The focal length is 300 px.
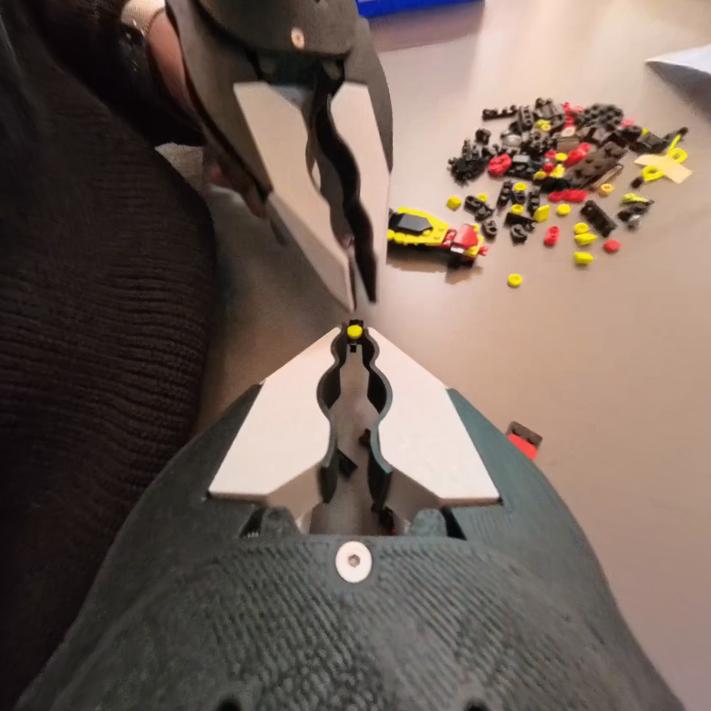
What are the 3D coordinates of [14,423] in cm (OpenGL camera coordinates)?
(-14.2, -2.8, -12.4)

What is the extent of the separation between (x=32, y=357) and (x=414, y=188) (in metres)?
0.26

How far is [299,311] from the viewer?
0.687 ft

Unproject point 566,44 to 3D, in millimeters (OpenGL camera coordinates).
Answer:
(214, 316, -303)

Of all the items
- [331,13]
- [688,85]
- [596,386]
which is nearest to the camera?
[331,13]

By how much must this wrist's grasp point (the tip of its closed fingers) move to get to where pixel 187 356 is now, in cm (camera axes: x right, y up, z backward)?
(-9.0, -1.5, -0.8)

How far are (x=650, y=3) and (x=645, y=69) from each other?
0.12 m

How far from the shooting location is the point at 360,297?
0.21 m

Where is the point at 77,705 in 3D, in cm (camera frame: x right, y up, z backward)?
(-3.4, -4.3, -3.7)

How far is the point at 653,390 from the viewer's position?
0.16 m

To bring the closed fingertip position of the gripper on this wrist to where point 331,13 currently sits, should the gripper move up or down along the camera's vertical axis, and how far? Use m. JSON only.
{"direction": "up", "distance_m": 0.135}

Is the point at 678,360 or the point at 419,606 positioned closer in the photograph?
the point at 419,606

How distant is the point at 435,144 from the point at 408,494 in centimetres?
29.9

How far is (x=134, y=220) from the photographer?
0.550ft

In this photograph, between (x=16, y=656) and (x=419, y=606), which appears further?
(x=16, y=656)

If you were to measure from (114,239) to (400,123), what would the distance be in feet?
0.86

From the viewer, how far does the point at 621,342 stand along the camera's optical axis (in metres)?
0.18

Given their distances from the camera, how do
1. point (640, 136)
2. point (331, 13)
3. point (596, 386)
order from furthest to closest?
point (640, 136), point (596, 386), point (331, 13)

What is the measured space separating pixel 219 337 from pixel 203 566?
0.589 ft

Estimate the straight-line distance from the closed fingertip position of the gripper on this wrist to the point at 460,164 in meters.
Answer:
0.18

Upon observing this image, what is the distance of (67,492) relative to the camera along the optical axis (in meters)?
0.13

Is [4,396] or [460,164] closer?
[4,396]

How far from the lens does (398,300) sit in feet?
0.67

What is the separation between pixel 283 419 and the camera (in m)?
0.08

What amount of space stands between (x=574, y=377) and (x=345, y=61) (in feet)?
0.66

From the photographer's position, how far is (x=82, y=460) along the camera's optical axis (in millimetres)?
135

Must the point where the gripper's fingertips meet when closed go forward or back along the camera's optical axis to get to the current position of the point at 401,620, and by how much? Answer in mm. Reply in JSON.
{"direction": "back", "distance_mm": 109}
